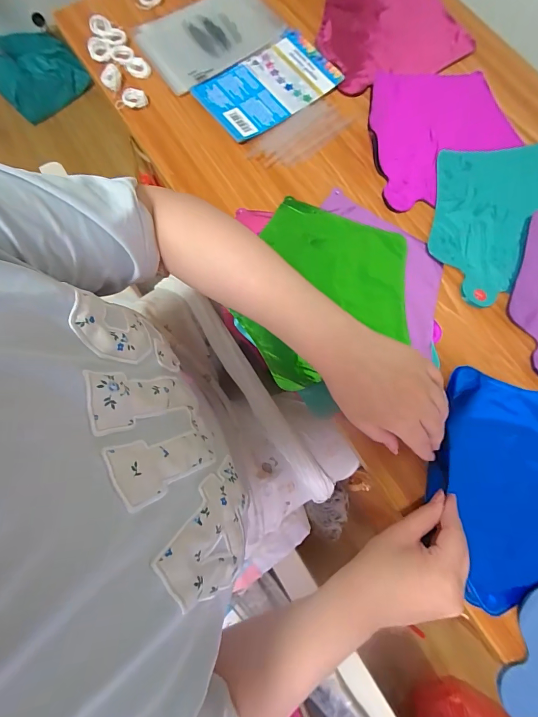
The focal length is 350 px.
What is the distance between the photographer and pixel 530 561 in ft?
1.182

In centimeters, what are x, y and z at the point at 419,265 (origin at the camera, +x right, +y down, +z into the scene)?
(19.0, -11.7, 44.2)

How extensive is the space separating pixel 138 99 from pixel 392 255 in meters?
0.412

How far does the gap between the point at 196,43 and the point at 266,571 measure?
87.7 cm

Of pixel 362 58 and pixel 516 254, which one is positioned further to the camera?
pixel 362 58

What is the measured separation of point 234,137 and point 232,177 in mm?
57

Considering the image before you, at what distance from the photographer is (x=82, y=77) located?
1417 mm

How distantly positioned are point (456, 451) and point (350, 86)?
1.697 feet

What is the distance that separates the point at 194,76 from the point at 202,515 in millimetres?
567

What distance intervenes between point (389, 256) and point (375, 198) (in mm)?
92

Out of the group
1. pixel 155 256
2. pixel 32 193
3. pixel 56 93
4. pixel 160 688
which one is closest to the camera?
pixel 160 688

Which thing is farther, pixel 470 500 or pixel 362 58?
pixel 362 58

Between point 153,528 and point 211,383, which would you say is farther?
point 211,383

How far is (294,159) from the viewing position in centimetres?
47.1

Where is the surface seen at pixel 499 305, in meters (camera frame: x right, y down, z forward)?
(0.282, -0.064, 0.428)

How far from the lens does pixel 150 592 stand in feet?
0.698

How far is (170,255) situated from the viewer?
347 millimetres

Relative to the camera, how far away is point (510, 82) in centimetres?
52.7

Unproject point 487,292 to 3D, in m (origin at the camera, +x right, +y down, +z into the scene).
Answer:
(0.269, -0.081, 0.431)

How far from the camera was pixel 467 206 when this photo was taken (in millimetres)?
449

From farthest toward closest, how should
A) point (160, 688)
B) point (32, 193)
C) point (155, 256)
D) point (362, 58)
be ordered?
point (362, 58) > point (155, 256) > point (32, 193) > point (160, 688)

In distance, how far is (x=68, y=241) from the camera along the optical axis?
285mm

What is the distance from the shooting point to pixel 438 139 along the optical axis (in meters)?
0.498
